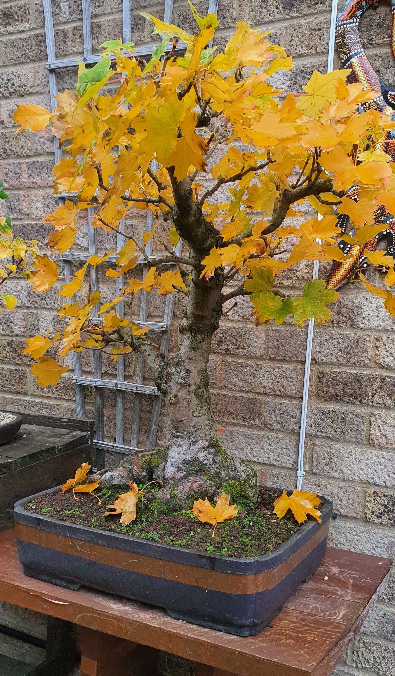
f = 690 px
How far would I have to move to get from the pot foot near 51,579 to the rectangular ceramic pot near 171,570 in a straight line? (in centimeters) Tell me briefly.
Around 25cm, point to point.
Please, the length of the rectangular ceramic pot near 171,570? (in centimeters) Tell me briefly.
44cm or so.
